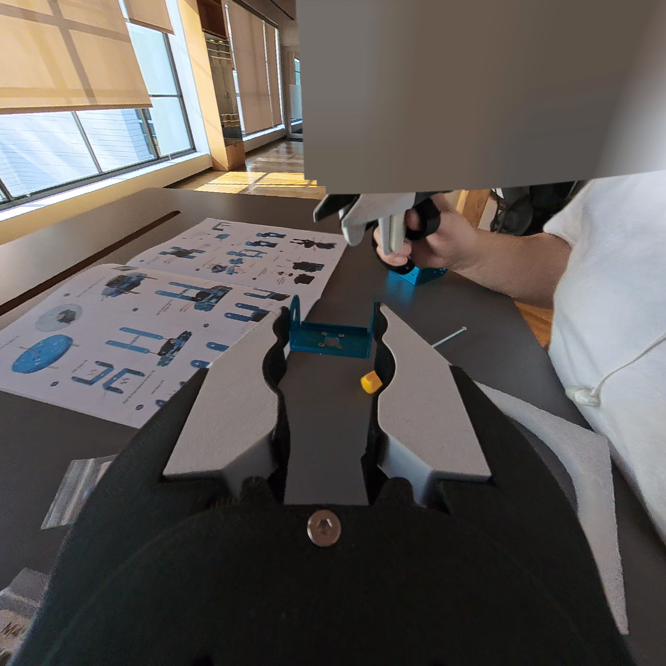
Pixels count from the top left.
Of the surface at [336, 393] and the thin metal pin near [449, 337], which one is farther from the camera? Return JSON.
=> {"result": "thin metal pin near [449, 337]"}
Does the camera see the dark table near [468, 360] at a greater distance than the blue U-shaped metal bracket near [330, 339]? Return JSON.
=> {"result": true}
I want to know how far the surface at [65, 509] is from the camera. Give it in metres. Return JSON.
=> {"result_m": 0.167}
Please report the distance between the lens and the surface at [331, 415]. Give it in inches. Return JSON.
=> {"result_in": 8.8}
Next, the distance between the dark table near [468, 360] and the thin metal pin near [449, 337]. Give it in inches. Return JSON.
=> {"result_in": 1.3}
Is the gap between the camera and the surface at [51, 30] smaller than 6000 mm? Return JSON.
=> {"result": true}
